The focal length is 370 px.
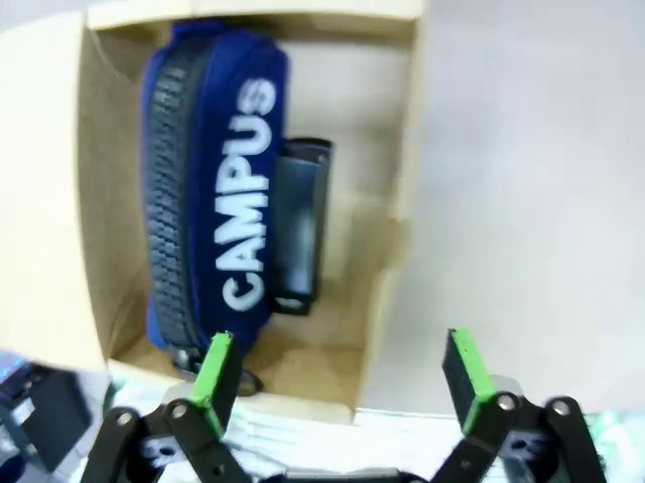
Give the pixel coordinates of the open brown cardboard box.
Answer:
(401, 141)

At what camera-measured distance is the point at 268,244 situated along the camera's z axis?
8.64 inches

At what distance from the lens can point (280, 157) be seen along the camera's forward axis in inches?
8.26

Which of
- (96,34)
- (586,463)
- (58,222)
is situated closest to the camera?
(586,463)

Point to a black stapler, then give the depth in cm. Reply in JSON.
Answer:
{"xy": [298, 221], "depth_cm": 21.9}

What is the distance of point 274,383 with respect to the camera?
0.229m

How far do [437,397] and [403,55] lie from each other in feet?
0.905

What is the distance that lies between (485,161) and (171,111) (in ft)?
0.645

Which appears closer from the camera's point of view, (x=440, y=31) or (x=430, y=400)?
(x=440, y=31)

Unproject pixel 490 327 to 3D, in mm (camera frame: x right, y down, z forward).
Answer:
(134, 62, 269)

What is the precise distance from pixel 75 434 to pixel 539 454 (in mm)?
2335

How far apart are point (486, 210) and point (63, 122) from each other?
27.9cm

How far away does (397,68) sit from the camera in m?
0.216

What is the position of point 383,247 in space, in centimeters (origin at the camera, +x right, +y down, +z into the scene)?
(4.3, -0.2, 25.8)

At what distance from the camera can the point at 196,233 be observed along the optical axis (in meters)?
0.172

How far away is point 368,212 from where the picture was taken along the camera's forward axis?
251 millimetres

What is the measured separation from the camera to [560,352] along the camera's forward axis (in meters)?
0.269

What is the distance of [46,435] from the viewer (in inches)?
51.80

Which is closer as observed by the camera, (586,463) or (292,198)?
(586,463)
